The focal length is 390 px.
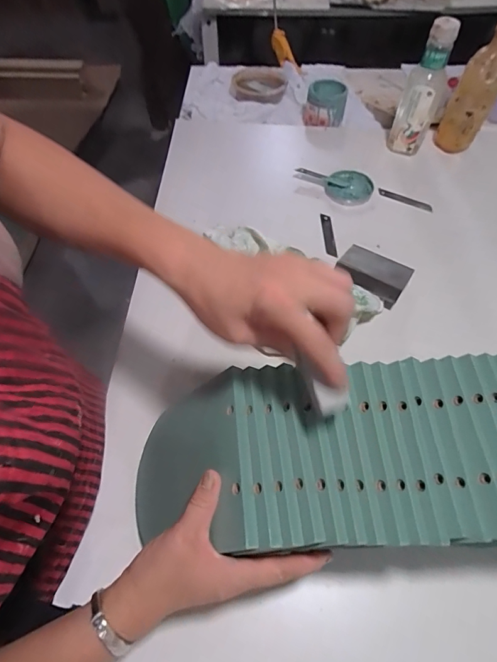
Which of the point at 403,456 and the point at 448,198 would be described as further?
the point at 448,198

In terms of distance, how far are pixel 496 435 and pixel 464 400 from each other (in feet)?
0.115

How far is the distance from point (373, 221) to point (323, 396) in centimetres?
48.7

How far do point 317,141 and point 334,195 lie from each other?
18.2cm

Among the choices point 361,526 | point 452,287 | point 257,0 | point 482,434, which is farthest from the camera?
point 257,0

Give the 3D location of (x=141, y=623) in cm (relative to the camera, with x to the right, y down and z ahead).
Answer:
(-7.8, 21.4, 27.6)

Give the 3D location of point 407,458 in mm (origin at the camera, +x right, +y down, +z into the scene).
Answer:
(127, 102, 307)

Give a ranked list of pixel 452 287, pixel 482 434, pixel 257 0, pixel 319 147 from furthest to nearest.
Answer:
1. pixel 257 0
2. pixel 319 147
3. pixel 452 287
4. pixel 482 434

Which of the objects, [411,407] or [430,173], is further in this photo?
[430,173]

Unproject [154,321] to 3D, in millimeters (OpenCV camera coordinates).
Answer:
(-131, -13, 539)

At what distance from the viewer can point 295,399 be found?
334mm

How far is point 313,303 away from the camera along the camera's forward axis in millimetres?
271

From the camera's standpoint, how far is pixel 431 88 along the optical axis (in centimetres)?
65.3

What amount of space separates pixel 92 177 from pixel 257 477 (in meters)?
0.281

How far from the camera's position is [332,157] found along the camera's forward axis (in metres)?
0.763

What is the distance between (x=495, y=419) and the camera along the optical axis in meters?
0.318

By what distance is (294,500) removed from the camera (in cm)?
29.1

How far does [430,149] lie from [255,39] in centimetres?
83.5

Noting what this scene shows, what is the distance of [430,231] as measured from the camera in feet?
2.189

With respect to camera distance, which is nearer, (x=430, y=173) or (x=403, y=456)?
(x=403, y=456)

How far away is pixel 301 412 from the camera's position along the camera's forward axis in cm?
32.8

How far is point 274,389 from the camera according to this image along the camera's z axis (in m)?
0.339

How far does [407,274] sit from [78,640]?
21.13 inches
